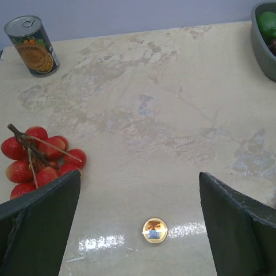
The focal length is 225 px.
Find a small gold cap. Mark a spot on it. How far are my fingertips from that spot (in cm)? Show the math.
Where the fingertips would meet: pixel (139, 177), depth ≈ 14.8 cm
Small gold cap: pixel (154, 229), depth ≈ 33.5 cm
Forward = object depth - fingertip depth = 33.5 - 14.8 = 18.7 cm
Right of the fingertips ≈ 1.3 cm
Down from the fingertips ≈ 11.0 cm
Straight-line distance = √(forward² + right² + down²) = √(18.7² + 1.3² + 11.0²) = 21.7 cm
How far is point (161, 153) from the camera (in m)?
0.42
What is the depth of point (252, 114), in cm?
45.9
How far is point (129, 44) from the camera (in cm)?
58.6
